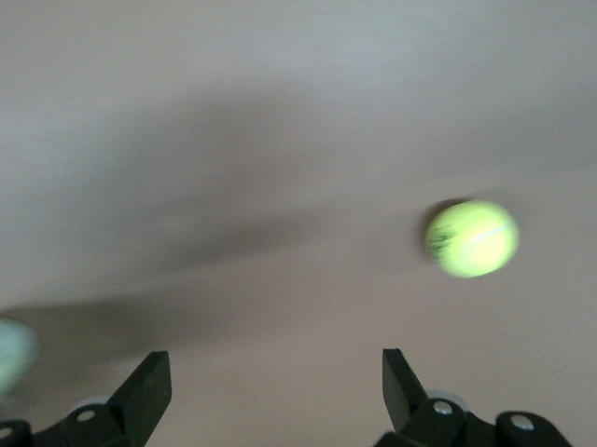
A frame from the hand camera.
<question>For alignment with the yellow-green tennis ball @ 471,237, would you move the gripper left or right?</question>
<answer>Pretty sure it's right.</answer>
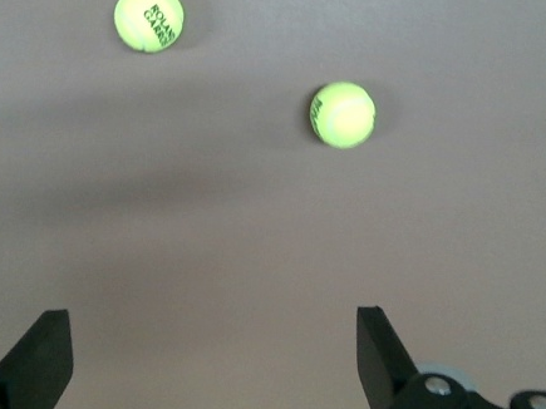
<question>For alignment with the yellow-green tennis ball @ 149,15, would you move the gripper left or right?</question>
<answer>Pretty sure it's left.</answer>
